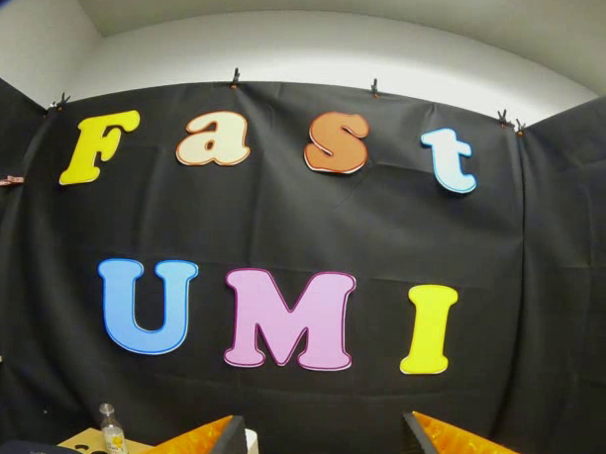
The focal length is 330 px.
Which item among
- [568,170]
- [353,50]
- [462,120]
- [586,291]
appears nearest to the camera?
[586,291]

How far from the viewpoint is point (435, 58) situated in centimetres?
132.7

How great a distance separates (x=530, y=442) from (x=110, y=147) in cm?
180.9

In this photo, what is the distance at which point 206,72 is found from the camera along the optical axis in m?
1.123

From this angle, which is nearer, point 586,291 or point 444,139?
point 586,291

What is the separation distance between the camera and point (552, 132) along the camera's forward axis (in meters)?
0.930

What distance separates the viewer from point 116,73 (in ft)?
3.373

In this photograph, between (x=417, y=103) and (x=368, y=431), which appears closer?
(x=368, y=431)

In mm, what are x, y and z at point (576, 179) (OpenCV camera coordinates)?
(937, -246, 793)

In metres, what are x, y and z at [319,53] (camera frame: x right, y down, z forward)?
(0.056, -0.909, 1.250)

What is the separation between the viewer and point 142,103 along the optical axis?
1002mm

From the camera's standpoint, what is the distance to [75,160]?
89.3 centimetres

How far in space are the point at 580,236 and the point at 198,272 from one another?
120.5 cm

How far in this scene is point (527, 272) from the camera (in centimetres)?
91.5

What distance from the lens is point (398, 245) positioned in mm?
913

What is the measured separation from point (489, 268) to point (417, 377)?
46.6cm

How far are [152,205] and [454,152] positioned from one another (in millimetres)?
1026

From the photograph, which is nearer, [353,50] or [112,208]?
[112,208]

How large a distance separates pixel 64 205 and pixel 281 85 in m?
0.891

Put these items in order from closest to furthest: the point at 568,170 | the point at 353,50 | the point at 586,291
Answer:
the point at 586,291, the point at 568,170, the point at 353,50

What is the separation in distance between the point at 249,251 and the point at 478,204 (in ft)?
2.560

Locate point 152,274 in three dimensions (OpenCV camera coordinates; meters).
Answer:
(-0.443, 0.142, 0.852)

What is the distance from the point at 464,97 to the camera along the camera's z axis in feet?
3.984
